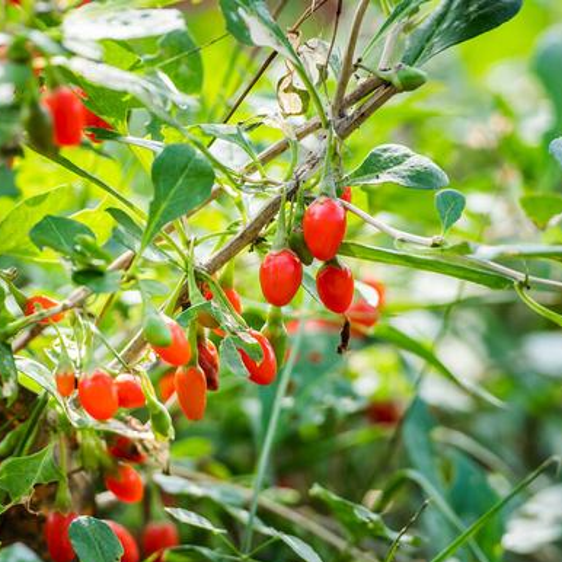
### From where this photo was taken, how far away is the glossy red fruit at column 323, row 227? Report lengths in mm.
347 mm

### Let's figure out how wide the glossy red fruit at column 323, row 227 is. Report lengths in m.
0.011 m

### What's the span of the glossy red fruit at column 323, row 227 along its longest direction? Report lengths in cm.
1.5 cm

